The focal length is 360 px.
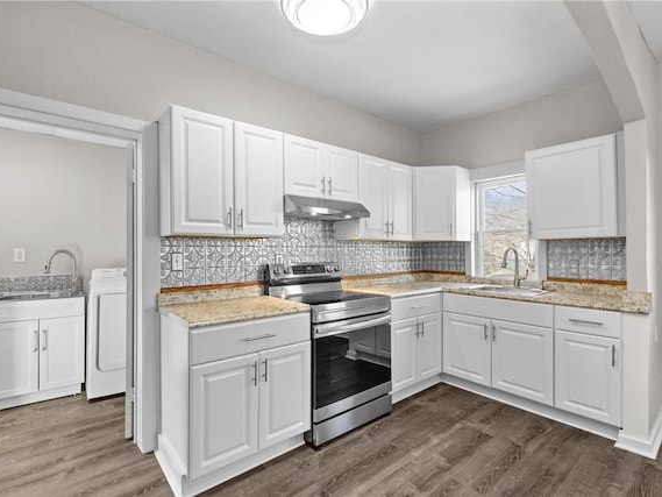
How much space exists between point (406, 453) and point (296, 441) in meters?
0.70

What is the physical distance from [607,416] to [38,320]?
4.40 meters

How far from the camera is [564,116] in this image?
316 centimetres

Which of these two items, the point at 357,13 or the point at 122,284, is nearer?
the point at 357,13

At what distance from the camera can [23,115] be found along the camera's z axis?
1.91m

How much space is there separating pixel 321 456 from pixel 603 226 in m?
2.58

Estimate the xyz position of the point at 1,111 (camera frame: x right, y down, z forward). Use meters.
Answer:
(-1.73, -0.72, 1.85)

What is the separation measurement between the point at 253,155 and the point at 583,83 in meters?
2.84

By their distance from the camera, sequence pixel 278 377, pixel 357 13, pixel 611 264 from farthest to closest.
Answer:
pixel 611 264, pixel 278 377, pixel 357 13

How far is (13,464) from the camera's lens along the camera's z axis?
2.12 m

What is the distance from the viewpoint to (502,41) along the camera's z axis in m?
2.44

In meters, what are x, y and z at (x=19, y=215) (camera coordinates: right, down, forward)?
(-2.93, -0.31, 3.33)

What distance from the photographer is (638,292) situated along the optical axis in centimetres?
235

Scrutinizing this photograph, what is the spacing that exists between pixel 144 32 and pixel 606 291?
3.86 m

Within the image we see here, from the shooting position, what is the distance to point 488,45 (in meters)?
2.49

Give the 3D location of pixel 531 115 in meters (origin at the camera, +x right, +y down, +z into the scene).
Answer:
(1.89, -1.25, 3.39)

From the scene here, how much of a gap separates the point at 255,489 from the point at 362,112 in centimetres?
329

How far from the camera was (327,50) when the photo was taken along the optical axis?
8.31ft

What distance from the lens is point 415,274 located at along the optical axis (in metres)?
4.20

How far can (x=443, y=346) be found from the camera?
3.32 m

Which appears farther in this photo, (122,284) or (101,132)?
(122,284)

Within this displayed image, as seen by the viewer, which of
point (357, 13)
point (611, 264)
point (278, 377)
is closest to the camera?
point (357, 13)

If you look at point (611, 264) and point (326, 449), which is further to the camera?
point (611, 264)
